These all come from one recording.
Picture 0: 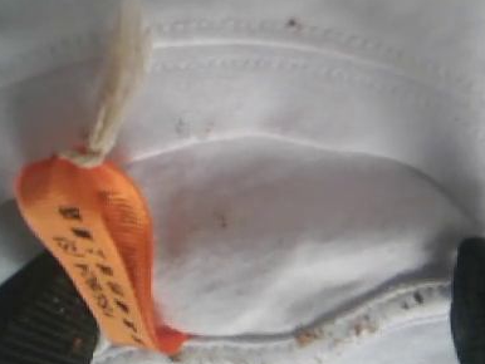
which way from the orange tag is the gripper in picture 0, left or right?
right
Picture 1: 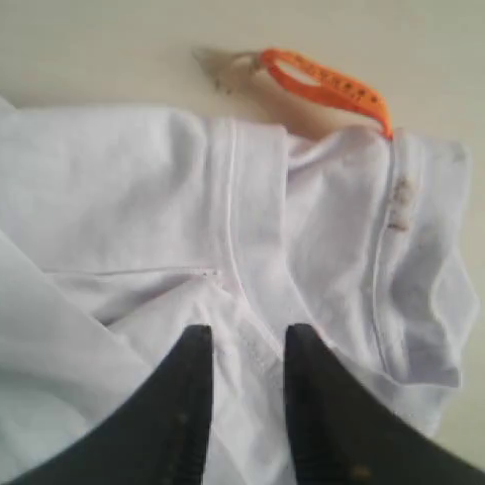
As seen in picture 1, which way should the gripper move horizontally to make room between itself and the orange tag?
left
